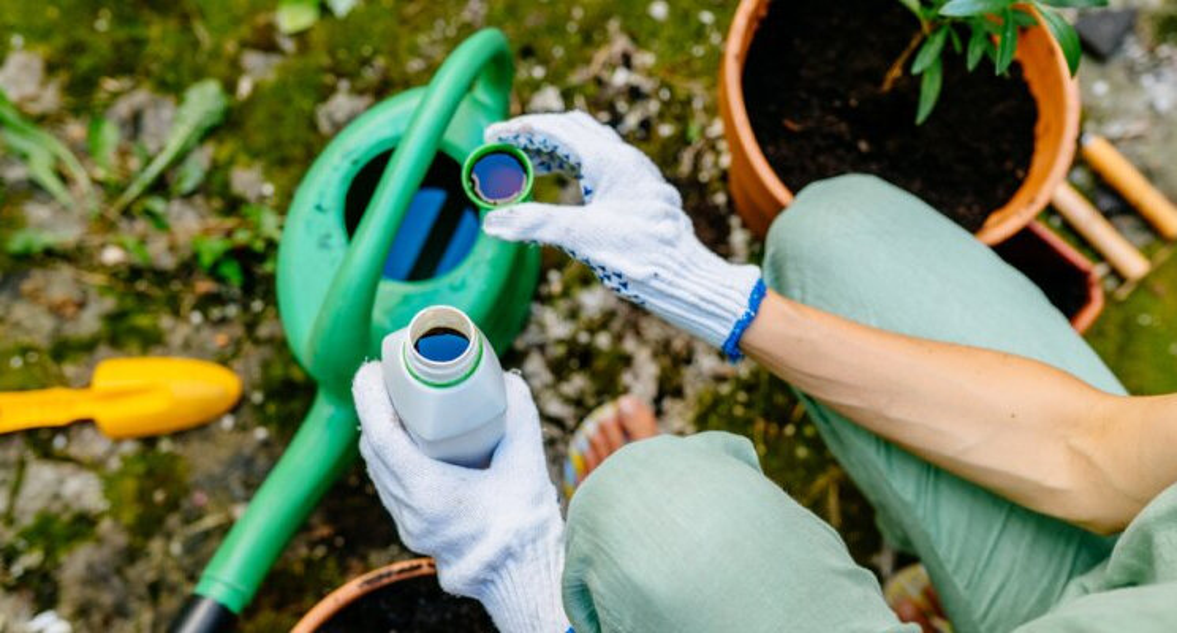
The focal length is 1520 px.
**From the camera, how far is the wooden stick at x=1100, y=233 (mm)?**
1205 millimetres

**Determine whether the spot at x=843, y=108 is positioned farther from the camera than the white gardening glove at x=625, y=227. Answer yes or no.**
Yes

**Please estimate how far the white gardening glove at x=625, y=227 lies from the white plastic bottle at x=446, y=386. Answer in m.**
0.169 metres

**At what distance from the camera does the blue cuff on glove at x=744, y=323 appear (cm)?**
95.1 centimetres

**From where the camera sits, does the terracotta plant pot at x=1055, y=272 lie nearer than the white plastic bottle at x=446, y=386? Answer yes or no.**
No

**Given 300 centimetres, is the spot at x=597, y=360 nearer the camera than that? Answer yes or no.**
Yes

